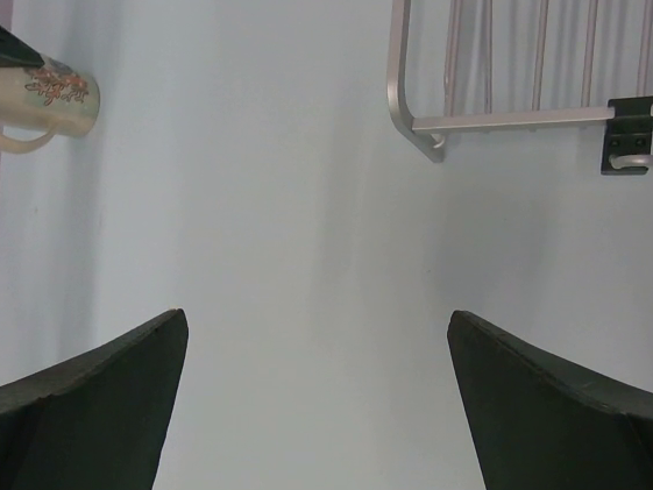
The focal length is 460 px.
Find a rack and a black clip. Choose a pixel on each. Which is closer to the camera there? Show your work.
Rack: at (420, 126), depth ≈ 24.8 cm
Black clip: at (630, 130), depth ≈ 20.9 cm
Compare the depths: 20.9 < 24.8
Closer to the camera: black clip
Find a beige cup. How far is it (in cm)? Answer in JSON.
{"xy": [37, 97], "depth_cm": 45.7}
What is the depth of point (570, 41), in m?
0.275
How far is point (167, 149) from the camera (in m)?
0.458
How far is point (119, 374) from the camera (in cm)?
10.1
